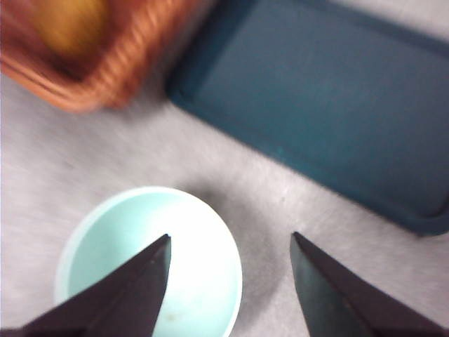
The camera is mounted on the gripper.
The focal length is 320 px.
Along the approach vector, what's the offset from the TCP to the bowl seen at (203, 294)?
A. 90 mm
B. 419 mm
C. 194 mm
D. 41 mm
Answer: A. 90 mm
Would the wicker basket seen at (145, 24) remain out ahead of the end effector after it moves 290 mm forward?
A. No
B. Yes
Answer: A. No
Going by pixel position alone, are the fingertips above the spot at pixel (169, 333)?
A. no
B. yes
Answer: B. yes
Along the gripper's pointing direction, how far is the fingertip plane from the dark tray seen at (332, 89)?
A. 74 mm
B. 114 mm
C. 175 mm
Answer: C. 175 mm
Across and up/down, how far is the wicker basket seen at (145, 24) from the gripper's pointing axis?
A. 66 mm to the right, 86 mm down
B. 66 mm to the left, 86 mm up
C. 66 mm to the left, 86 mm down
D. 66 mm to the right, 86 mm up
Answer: B. 66 mm to the left, 86 mm up
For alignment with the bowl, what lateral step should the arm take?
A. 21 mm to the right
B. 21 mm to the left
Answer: B. 21 mm to the left
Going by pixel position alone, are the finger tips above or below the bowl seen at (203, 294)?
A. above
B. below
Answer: A. above
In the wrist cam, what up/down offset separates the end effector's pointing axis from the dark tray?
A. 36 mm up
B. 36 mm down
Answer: A. 36 mm up
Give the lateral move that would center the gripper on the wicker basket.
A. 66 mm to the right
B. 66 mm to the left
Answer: B. 66 mm to the left
